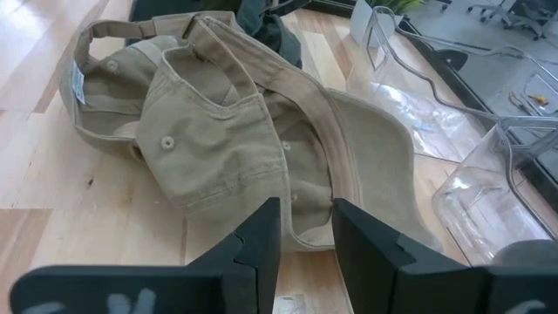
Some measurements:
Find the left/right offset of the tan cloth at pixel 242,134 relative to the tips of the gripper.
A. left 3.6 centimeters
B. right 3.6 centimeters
A
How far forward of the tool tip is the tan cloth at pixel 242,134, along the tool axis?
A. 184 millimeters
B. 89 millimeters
B
